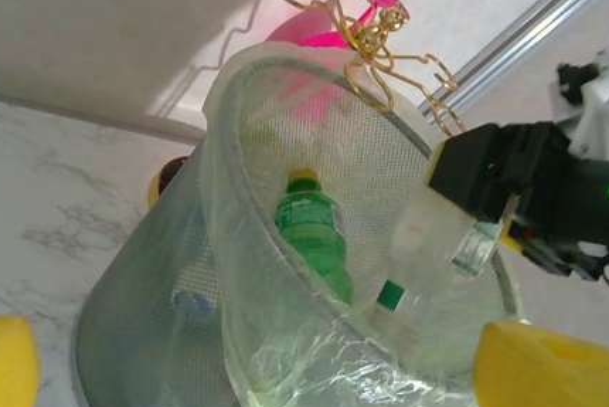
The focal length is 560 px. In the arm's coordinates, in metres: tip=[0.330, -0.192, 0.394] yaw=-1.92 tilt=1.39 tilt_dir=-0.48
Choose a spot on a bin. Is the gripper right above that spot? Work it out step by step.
Bin: pixel (153, 321)
Spot straight below the gripper: below the image
Error right in the image: about 0.083 m
Error up in the image: about 0.160 m
Image right, in the arm's axes = (cos(yaw), sin(yaw)) = (cos(-1.92), sin(-1.92)) = (-0.342, -0.940)
Image up, in the arm's axes = (-sin(yaw), cos(yaw)) = (0.940, -0.342)
Move = error right * image right + error up * image up = 0.083 * (-0.342, -0.940) + 0.160 * (0.940, -0.342) = (0.122, -0.133) m
Target = tip + move = (0.330, -0.192) + (0.122, -0.133) = (0.452, -0.325) m
Distance to move = sqrt(0.122^2 + (-0.133)^2) = 0.180 m
Lined up (within 0.02 m)? 0.180 >= 0.02, so no
